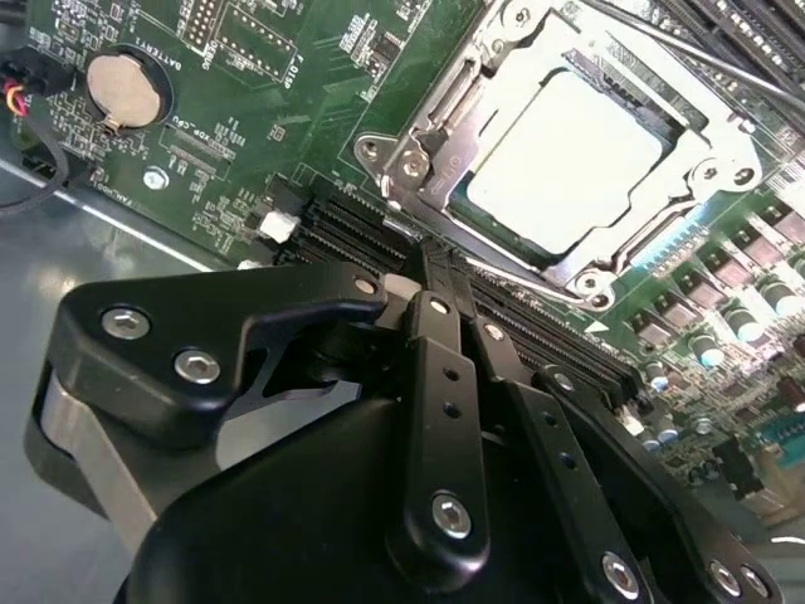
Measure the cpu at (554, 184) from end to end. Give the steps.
Real size ≈ 4.4 cm
Endpoints: (518, 234), (615, 102)
Apparent size = √((615 - 518)² + (234 - 102)²) = 164 px
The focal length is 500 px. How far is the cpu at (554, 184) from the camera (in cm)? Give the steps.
Distance = focal length × real size / apparent size = 500 × 4.4 / 164 = 13.4 cm
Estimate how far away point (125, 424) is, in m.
0.07
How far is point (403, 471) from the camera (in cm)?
6.7
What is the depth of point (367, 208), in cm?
15.9
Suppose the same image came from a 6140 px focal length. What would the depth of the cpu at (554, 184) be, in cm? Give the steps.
Distance = focal length × real size / apparent size = 6140 × 4.4 / 164 = 164.7 cm
